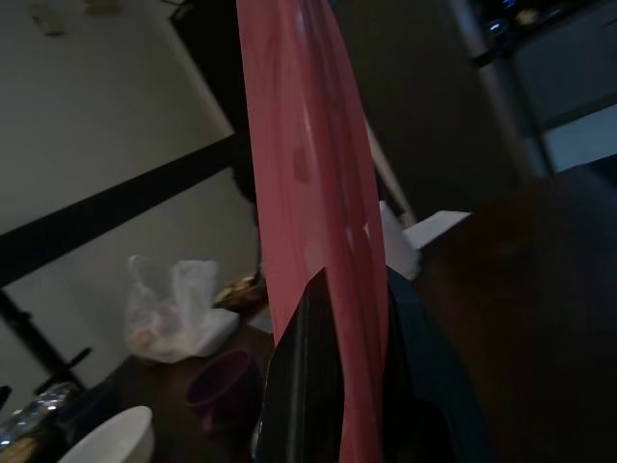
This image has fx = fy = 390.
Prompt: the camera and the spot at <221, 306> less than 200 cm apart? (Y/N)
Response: Y

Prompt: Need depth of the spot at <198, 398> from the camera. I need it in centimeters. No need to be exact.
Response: 49 cm

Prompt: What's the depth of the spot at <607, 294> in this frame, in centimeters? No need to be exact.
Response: 35 cm

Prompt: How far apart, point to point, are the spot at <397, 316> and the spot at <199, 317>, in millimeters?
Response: 751 mm

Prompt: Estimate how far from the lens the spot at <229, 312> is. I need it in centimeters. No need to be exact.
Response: 82 cm

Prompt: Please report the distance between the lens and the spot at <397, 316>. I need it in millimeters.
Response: 73 mm

